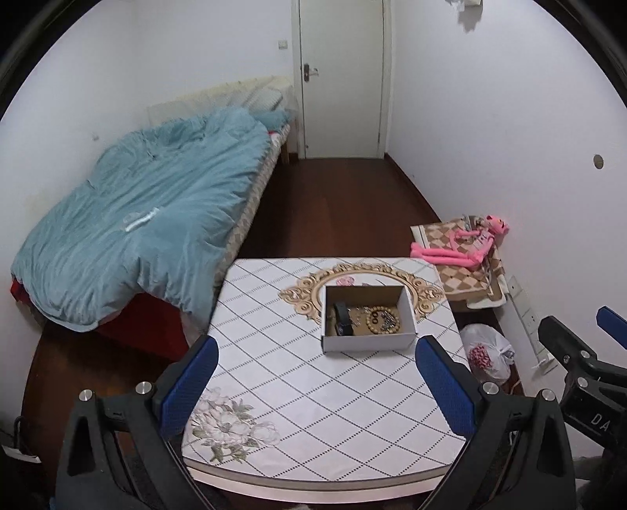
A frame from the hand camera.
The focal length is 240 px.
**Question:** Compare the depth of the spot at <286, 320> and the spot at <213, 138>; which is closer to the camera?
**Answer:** The spot at <286, 320> is in front.

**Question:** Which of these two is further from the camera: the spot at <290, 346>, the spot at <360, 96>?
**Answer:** The spot at <360, 96> is deeper.

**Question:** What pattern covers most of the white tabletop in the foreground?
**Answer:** It has a diamond grid made of dark dotted lines.

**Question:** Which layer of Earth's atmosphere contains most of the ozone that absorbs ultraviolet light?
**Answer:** The stratosphere contains most of the ozone.

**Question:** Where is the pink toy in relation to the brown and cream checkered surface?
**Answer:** The pink toy is lying on top of the checkered surface.

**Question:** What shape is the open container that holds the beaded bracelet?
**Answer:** Rectangular box shape

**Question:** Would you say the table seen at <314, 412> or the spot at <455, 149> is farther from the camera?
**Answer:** Farther: the spot at <455, 149>

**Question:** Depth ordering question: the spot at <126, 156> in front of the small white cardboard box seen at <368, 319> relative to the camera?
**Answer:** No.

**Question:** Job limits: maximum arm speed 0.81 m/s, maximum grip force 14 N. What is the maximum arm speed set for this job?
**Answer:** The maximum arm speed is 0.81 m/s.

